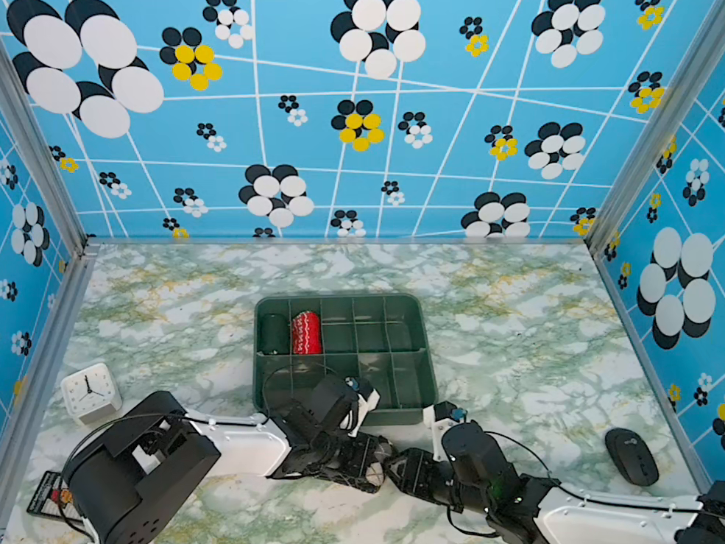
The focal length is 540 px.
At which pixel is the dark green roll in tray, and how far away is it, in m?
(274, 330), 1.007 m
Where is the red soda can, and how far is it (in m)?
(307, 327), 1.006 m
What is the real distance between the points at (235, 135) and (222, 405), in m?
0.523
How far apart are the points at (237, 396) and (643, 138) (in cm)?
91.6
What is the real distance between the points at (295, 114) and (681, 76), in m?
0.677
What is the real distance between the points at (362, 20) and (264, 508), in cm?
80.9
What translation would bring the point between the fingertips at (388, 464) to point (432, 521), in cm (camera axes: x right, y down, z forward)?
6.4, 8.0, -2.8
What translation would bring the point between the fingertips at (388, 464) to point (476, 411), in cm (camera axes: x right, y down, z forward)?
17.1, -6.5, 9.2
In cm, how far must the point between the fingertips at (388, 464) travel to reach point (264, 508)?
21.0
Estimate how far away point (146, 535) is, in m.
0.490
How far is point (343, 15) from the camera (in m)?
0.891
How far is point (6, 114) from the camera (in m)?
0.976
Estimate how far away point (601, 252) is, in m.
1.242
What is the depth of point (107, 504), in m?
0.474
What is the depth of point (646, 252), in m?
1.085
